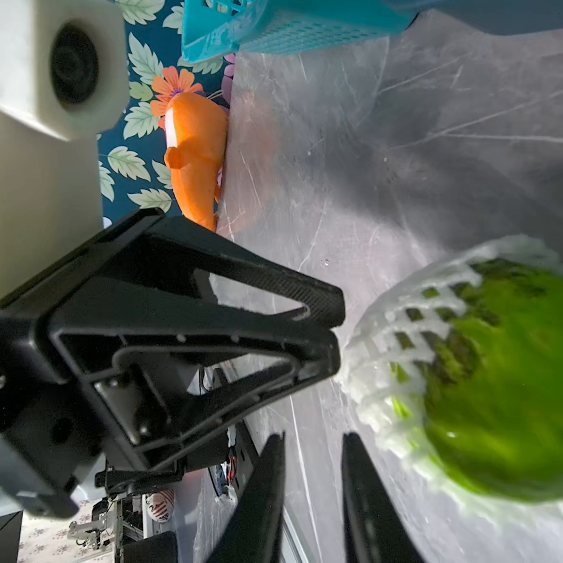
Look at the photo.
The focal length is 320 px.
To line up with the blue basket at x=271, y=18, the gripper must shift left.
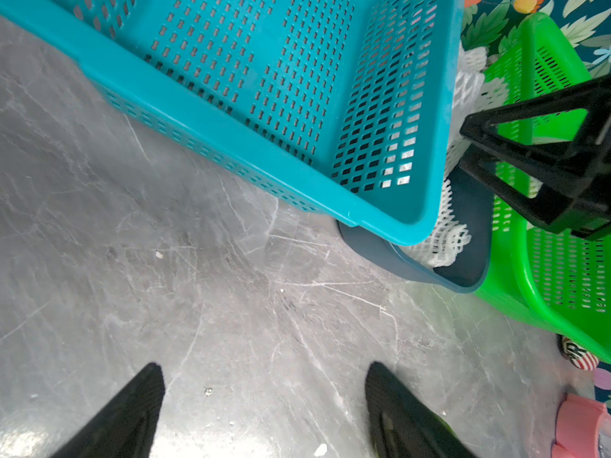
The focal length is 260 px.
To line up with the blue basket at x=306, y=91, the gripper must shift right.
